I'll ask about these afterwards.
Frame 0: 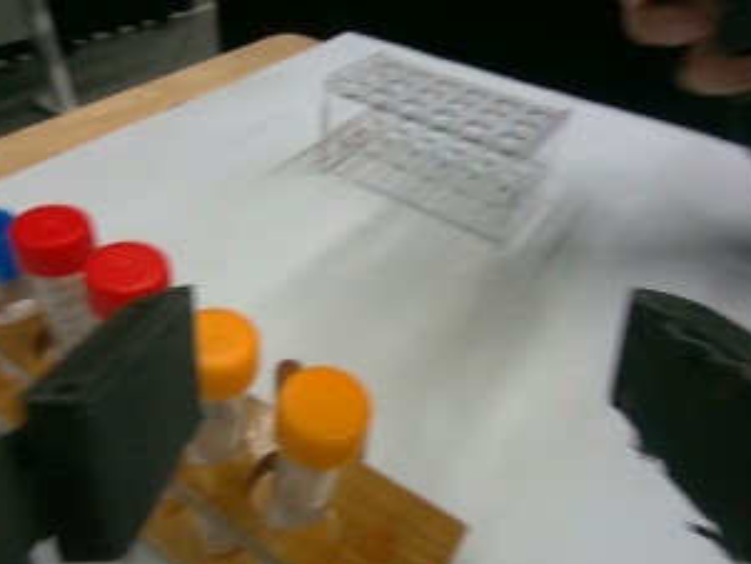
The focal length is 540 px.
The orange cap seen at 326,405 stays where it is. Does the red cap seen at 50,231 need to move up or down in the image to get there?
down
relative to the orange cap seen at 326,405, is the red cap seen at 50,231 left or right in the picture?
left
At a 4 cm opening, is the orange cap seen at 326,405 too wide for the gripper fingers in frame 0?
no
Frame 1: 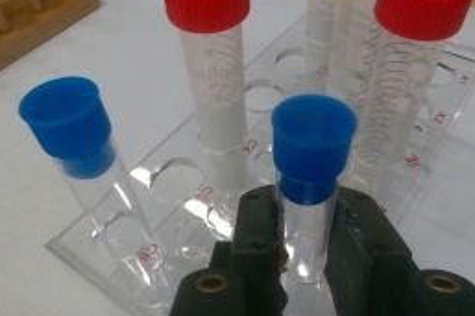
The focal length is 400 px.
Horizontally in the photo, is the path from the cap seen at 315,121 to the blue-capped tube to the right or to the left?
left
